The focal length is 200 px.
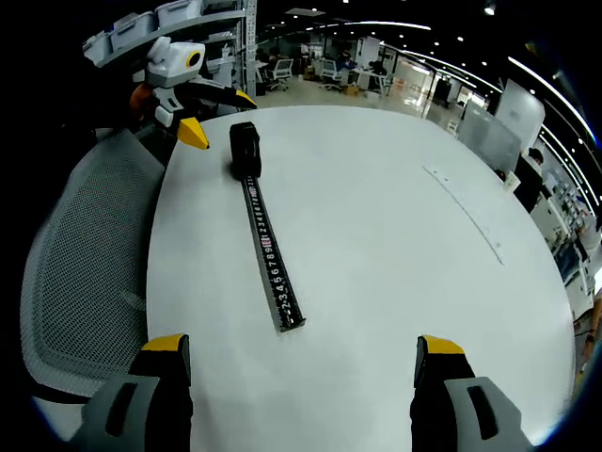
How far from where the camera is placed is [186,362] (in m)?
0.084

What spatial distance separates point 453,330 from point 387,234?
0.167m

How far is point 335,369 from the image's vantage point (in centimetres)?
16.3

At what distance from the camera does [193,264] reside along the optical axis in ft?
0.714

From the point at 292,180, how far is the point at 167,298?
0.253m

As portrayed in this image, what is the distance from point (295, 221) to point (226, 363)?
0.632ft

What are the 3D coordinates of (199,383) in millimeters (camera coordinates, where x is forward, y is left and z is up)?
(140, 103, -143)

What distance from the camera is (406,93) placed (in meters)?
3.741

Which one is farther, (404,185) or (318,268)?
(404,185)

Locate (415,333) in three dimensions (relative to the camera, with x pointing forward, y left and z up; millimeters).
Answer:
(185, -128, -108)

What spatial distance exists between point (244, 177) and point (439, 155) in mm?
560

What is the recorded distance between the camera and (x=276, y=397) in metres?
0.143

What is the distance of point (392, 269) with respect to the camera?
23.3cm

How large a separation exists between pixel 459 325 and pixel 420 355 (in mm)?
181

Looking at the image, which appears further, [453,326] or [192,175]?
[192,175]

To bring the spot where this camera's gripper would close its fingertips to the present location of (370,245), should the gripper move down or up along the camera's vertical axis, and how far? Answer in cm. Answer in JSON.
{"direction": "up", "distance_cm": 5.5}

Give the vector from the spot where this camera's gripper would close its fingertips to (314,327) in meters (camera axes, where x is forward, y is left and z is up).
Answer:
(0.063, -0.007, -0.027)

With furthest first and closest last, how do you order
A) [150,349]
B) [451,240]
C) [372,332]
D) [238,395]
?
1. [451,240]
2. [372,332]
3. [238,395]
4. [150,349]

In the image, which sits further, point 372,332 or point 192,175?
point 192,175

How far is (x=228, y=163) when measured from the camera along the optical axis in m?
0.342

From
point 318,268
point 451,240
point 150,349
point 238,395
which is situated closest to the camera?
point 150,349

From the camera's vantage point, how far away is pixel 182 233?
0.243 m

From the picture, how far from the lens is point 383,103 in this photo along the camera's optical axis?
3229 millimetres

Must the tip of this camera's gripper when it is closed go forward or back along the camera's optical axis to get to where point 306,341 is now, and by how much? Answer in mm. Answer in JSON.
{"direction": "forward", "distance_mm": 54}

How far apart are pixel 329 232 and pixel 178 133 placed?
0.750ft

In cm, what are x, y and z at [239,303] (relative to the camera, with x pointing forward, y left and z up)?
(19.7, 6.8, -6.8)

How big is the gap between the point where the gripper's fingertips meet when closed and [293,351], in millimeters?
68
